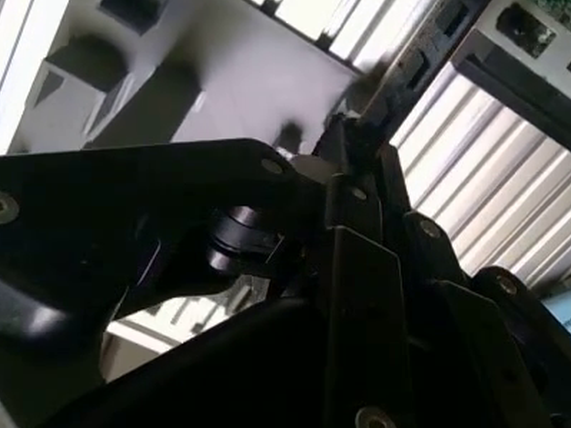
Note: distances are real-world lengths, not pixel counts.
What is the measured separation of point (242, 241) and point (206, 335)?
33mm

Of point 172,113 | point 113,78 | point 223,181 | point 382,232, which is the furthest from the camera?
point 113,78

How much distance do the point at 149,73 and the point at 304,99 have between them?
9.7 centimetres

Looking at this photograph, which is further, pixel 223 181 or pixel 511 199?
pixel 511 199

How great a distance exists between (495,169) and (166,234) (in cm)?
33.2

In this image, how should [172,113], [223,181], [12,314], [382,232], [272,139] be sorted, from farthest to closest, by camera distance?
[272,139] > [172,113] > [382,232] > [223,181] > [12,314]

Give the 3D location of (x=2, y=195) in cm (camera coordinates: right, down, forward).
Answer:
(-3.6, -0.3, 7.6)

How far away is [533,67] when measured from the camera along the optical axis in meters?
0.176

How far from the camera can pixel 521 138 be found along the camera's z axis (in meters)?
0.366

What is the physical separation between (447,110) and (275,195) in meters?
0.283

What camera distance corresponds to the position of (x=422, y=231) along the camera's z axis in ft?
0.406

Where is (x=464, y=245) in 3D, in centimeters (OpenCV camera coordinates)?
(13.4, 2.4, 41.5)

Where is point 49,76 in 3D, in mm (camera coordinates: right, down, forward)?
(-133, -78, 330)

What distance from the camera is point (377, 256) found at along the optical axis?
0.095m

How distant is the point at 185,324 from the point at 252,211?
395 mm

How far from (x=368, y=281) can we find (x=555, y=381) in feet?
0.131

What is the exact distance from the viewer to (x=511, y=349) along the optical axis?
0.282 feet

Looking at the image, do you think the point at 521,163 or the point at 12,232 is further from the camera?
the point at 521,163

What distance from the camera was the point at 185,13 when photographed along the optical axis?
336 millimetres

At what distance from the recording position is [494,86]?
0.214 meters

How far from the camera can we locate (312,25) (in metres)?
0.338

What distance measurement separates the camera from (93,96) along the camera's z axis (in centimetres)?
36.4

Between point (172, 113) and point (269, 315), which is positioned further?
point (172, 113)
